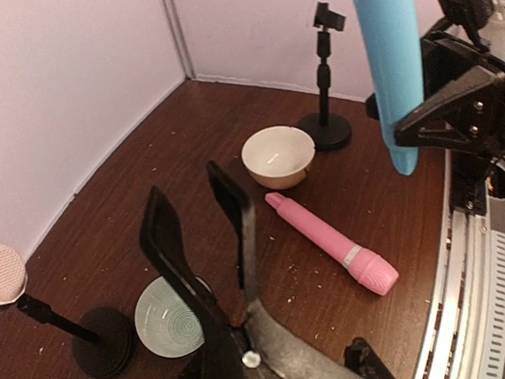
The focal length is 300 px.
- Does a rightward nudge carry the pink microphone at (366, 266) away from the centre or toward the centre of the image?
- away from the centre
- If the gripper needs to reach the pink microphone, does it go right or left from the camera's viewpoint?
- right
